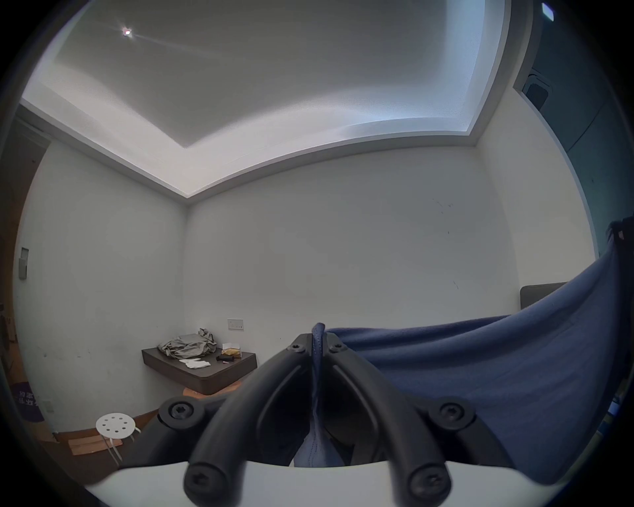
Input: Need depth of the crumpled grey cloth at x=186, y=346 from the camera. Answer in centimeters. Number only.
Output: 119.4
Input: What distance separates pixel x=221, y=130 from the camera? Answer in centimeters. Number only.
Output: 133.0
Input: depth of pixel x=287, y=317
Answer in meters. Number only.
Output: 1.400
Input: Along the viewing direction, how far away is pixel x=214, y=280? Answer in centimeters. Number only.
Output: 163.3
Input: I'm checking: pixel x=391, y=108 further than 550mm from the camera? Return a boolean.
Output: true
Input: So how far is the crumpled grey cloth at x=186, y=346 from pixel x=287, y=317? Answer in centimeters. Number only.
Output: 92.1
